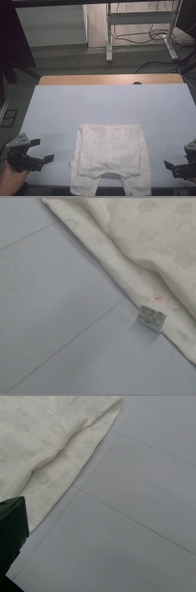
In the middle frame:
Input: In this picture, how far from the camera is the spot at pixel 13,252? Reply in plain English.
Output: The spot at pixel 13,252 has a depth from the camera of 215 millimetres.
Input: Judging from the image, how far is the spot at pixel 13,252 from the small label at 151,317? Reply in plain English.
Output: The segment joining the spot at pixel 13,252 and the small label at 151,317 has a length of 118 millimetres.
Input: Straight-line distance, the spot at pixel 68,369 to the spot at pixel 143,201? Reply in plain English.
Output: Straight-line distance, the spot at pixel 68,369 to the spot at pixel 143,201: 176 millimetres.
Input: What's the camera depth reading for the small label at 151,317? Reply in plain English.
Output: Measured from the camera, the small label at 151,317 is 198 millimetres away.
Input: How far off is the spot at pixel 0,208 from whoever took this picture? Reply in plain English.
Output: The distance from the camera to the spot at pixel 0,208 comes out to 235 millimetres.
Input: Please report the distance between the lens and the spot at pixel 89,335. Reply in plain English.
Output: The spot at pixel 89,335 has a depth from the camera of 193 millimetres.
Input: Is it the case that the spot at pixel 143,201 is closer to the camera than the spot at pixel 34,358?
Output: nope
